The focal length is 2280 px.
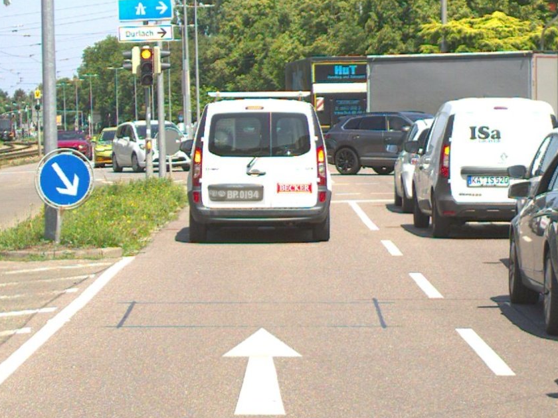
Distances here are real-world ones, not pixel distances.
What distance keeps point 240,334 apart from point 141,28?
3363cm

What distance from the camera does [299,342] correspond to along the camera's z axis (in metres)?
15.7

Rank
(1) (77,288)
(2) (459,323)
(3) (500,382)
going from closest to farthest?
(3) (500,382) < (2) (459,323) < (1) (77,288)

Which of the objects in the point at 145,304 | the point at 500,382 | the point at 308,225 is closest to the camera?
the point at 500,382

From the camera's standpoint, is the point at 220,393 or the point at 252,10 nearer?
the point at 220,393

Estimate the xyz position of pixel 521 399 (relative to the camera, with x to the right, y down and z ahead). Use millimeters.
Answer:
(1336, 1044, 12588)

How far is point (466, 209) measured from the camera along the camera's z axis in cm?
2870

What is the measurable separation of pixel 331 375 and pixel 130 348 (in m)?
2.02

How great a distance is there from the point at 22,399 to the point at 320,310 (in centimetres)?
621

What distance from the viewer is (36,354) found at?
48.3ft

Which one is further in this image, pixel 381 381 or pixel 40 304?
pixel 40 304

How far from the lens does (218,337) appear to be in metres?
15.9

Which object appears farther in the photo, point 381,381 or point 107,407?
point 381,381

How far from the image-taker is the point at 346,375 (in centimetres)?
1366

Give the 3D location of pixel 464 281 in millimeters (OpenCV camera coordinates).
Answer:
(1750, 681, 21520)

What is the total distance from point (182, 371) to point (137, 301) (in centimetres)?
514

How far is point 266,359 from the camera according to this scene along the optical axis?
47.7 ft

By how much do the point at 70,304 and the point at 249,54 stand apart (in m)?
31.1

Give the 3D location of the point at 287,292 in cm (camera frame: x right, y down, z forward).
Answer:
(7, 74, 2026)

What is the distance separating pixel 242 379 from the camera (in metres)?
13.5

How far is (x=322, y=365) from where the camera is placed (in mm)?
14288

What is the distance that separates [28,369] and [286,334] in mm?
2822

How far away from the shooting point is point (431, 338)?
1598 centimetres
